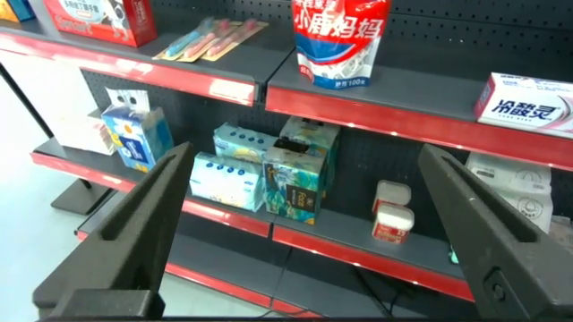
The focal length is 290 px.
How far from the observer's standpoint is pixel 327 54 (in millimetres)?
448

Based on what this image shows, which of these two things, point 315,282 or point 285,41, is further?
point 315,282

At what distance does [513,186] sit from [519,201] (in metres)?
0.035

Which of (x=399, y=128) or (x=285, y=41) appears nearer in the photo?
(x=399, y=128)

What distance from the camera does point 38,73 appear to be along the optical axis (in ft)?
4.305

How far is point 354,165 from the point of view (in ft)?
2.906

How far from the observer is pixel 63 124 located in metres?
0.942

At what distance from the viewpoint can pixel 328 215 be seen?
32.69 inches

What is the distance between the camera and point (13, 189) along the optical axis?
161.0 centimetres

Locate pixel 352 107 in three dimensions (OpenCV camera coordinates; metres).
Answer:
(0.107, -0.094, 0.466)

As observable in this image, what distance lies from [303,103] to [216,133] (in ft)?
1.422

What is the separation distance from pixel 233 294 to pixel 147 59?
3.235 feet

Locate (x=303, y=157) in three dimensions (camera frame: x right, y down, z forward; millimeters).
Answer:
(44, -21, 716)

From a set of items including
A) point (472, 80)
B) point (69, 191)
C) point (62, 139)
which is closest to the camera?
point (472, 80)

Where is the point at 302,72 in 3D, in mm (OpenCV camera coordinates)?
(30, -167, 515)

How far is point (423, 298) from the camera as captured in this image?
1063mm

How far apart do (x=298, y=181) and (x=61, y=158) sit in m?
0.822

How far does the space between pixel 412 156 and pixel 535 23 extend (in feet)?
1.225

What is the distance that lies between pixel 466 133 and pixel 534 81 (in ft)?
0.341

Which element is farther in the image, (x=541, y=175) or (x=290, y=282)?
(x=290, y=282)

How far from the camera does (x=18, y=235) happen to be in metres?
1.419

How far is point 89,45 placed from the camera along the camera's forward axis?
0.604m

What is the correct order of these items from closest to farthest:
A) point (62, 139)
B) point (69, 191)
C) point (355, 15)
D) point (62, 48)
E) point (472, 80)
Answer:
point (355, 15), point (472, 80), point (62, 48), point (62, 139), point (69, 191)
